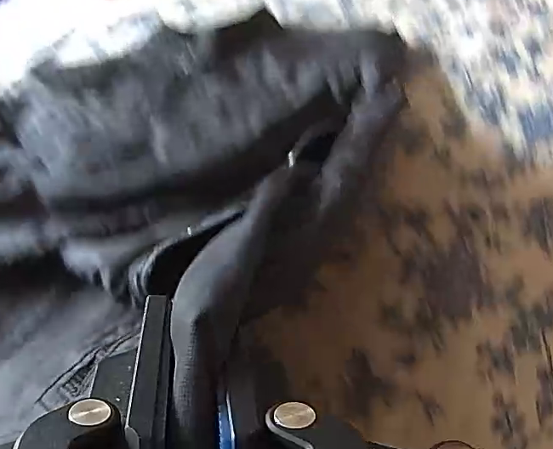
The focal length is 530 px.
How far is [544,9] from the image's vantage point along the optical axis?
54.0 cm

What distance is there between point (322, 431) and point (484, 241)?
0.950ft

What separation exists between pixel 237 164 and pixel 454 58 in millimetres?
317

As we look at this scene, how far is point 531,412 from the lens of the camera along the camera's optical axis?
0.224 meters

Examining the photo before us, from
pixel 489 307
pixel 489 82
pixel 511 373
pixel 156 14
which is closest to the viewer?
pixel 511 373

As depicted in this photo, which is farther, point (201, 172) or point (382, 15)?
point (382, 15)

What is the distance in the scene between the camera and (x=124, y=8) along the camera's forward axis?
80.3 cm

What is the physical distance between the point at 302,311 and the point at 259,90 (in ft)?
0.549

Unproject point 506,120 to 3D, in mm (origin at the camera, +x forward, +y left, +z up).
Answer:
(419, -203, 85)

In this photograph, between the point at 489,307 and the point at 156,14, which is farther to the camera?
the point at 156,14

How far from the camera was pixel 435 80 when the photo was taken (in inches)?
19.06

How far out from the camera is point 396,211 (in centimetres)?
36.4

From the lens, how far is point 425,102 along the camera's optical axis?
46.1 cm

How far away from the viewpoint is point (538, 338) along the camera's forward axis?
25.8 cm

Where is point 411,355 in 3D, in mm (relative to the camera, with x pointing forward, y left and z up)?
(271, -74, -71)

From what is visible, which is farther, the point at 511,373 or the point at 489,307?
the point at 489,307

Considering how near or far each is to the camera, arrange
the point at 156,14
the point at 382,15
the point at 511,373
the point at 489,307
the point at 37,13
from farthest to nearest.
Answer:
the point at 37,13 → the point at 156,14 → the point at 382,15 → the point at 489,307 → the point at 511,373

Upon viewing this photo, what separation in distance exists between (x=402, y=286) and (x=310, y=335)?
0.066 m

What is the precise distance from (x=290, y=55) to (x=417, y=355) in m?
0.264

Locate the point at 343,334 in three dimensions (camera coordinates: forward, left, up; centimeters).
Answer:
(29.0, -3.9, -6.2)

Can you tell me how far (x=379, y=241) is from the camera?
345 millimetres

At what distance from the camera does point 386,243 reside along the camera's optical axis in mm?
343

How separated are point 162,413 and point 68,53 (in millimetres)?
739
